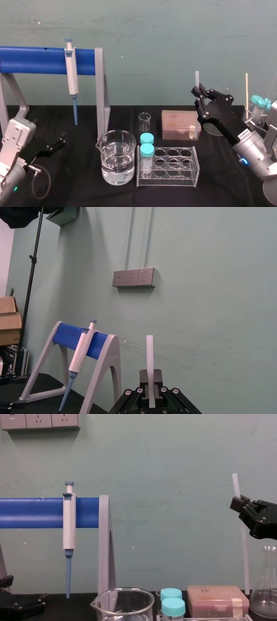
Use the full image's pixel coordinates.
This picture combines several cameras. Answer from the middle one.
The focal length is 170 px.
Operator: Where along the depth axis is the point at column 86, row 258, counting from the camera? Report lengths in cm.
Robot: Approximately 120.1 cm.
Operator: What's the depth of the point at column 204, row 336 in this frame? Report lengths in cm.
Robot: The point at column 204, row 336 sits about 66.2 cm away.
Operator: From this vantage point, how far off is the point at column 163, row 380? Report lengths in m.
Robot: That's 0.744 m.
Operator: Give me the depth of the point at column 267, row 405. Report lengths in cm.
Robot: 52.5 cm.
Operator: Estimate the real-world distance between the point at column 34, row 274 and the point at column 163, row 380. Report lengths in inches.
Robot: Somewhere around 66.2 in.
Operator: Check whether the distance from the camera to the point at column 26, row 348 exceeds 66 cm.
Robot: yes
